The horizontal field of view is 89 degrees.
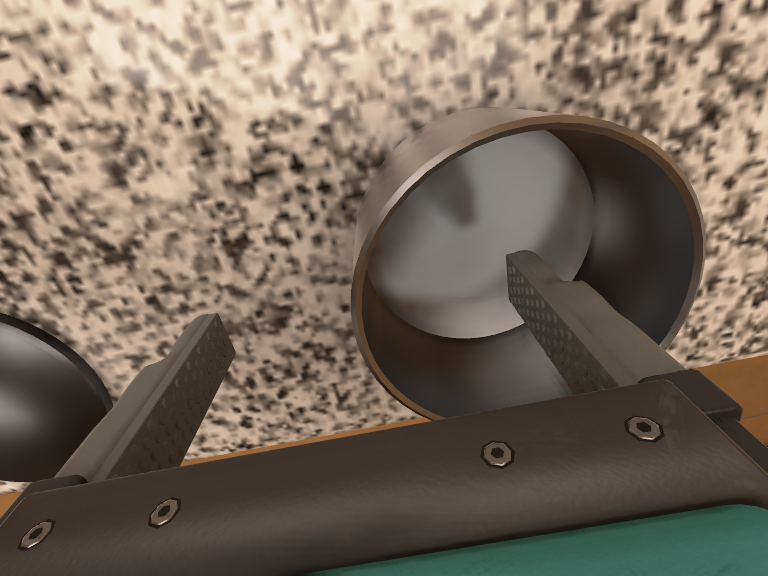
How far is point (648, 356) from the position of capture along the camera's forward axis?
84 mm

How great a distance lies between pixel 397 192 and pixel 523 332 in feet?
0.405

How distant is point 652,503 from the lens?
1.82 inches

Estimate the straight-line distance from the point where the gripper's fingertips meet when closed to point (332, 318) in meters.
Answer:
0.060

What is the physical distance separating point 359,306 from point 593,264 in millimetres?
122

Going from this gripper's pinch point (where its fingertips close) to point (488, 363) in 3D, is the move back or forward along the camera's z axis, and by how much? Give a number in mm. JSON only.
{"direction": "forward", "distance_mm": 37}

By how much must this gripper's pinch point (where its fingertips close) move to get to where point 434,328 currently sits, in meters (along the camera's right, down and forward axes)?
(0.034, 0.015, 0.054)

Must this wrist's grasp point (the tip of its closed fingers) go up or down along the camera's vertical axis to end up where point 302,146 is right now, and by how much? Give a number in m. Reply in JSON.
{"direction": "up", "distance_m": 0.068}

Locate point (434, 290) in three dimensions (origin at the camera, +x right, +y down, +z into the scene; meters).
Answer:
(0.026, 0.001, 0.198)

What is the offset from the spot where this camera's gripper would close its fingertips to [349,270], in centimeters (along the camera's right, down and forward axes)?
(-1.0, -1.6, 4.3)

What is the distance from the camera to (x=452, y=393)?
0.167m

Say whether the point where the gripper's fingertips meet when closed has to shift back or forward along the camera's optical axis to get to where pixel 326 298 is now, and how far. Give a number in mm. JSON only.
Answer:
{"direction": "forward", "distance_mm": 50}

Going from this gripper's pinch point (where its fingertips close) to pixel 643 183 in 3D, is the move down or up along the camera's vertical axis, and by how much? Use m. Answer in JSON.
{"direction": "up", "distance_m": 0.042}

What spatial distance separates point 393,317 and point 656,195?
0.117 metres

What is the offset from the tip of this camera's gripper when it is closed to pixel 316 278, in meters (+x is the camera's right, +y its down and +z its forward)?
(-0.026, -0.012, 0.045)

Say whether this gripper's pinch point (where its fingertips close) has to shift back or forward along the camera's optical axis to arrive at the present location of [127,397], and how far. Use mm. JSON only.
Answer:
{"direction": "back", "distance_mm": 42}

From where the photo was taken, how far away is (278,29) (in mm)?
149

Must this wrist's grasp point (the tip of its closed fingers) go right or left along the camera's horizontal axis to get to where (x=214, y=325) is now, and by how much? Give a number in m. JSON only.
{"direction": "left", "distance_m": 0.056}

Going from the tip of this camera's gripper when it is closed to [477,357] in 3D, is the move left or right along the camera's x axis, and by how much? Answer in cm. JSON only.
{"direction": "right", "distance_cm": 5.4}

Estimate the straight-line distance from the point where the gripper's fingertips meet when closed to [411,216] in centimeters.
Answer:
5.3
